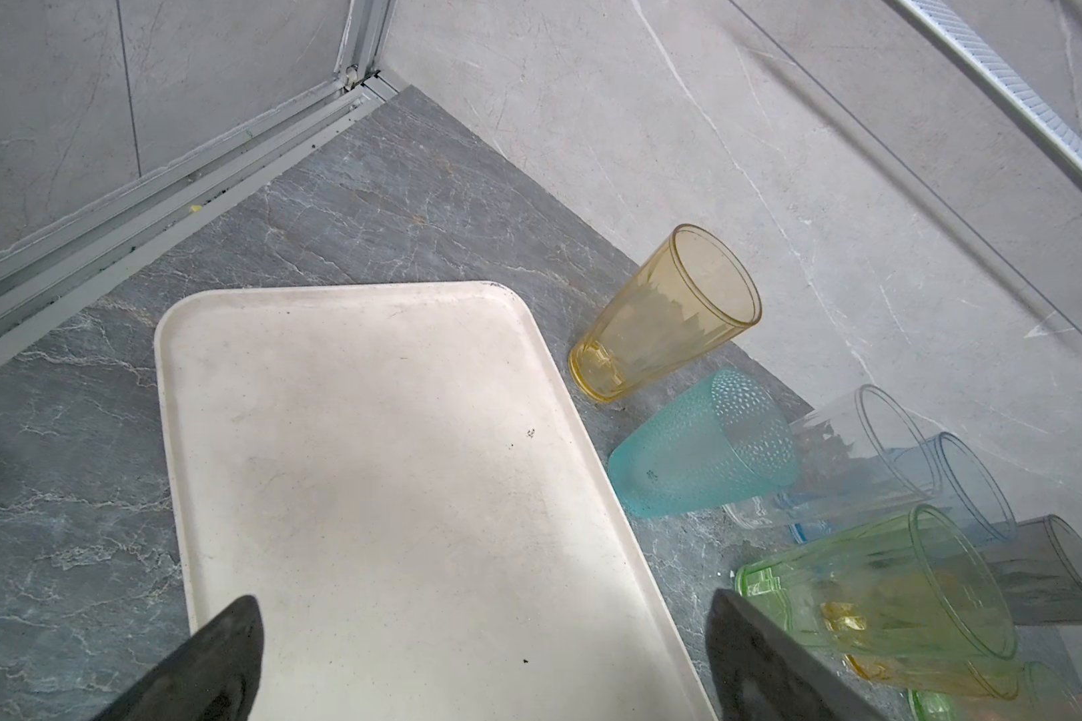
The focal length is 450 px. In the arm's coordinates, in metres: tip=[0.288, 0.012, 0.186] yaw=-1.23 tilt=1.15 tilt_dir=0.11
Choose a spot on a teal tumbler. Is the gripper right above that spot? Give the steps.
Teal tumbler: at (712, 453)
Where the gripper would land: (325, 678)
Gap right in the image ≈ 0.192 m
Gap up in the image ≈ 0.111 m
Image right, in the arm's axes = (cos(yaw), sin(yaw)) = (cos(-1.23), sin(-1.23)) = (0.334, -0.942)
Image up, in the arm's axes = (-sin(yaw), cos(yaw)) = (0.942, 0.334)
Move = gap right × image right + gap up × image up = 0.192 × (0.334, -0.942) + 0.111 × (0.942, 0.334) = (0.169, -0.144) m
Target = tip + move = (0.288, 0.012) + (0.169, -0.144) = (0.457, -0.132) m
Distance to move = √(0.169² + (-0.144)²) = 0.222 m
Lined up (within 0.02 m)? 0.222 ≥ 0.02, so no
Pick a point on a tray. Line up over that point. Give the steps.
Tray: at (391, 493)
Where the gripper would land: (325, 678)
Gap right in the image ≈ 0.021 m
Gap up in the image ≈ 0.091 m
Image right, in the arm's axes = (cos(yaw), sin(yaw)) = (cos(-1.23), sin(-1.23)) = (0.334, -0.942)
Image up, in the arm's axes = (-sin(yaw), cos(yaw)) = (0.942, 0.334)
Move = gap right × image right + gap up × image up = 0.021 × (0.334, -0.942) + 0.091 × (0.942, 0.334) = (0.093, 0.011) m
Target = tip + move = (0.288, 0.012) + (0.093, 0.011) = (0.381, 0.023) m
Distance to move = √(0.093² + 0.011²) = 0.094 m
Lined up before the move (within 0.02 m)? 0.094 ≥ 0.02, so no
